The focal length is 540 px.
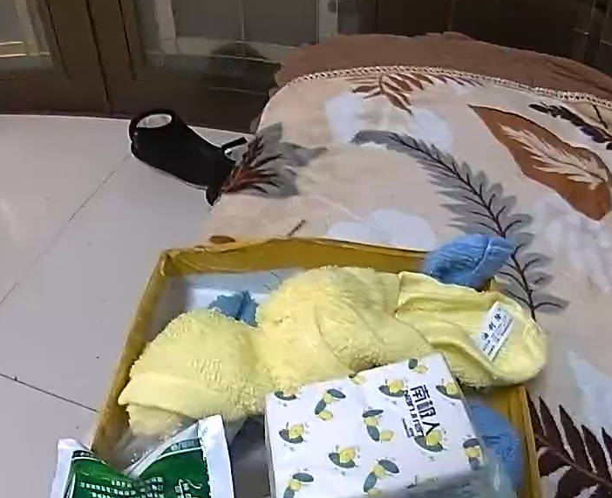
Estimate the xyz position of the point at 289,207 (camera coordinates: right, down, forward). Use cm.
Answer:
(-1.1, -3.0, 38.3)

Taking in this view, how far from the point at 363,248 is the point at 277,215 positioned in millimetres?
106

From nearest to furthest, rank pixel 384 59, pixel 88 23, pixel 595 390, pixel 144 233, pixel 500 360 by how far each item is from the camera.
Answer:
pixel 500 360 → pixel 595 390 → pixel 384 59 → pixel 144 233 → pixel 88 23

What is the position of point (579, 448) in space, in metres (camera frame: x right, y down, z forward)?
(0.160, 0.099, 0.261)

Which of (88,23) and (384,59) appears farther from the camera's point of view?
(88,23)

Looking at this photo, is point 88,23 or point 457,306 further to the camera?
point 88,23

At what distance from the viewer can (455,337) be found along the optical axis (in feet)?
0.75

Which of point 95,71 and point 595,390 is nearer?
point 595,390

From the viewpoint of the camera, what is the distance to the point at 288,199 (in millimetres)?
390

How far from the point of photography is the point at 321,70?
0.58 m

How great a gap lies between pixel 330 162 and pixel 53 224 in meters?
0.79

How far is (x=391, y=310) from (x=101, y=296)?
736 mm

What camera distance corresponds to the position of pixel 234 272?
0.30 metres

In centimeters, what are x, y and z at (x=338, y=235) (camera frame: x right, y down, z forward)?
(2.2, -1.0, 35.9)

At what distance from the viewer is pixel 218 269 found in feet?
0.98

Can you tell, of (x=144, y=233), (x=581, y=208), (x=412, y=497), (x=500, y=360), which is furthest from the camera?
(x=144, y=233)

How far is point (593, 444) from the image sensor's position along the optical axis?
0.26 meters

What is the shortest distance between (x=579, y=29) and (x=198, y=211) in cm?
86.6

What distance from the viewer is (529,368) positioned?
0.24 metres

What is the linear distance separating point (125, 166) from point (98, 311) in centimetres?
45.1

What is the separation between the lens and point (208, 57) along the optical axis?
1207 mm

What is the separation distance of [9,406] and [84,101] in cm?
95.0

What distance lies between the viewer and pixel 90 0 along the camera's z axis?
1.15m
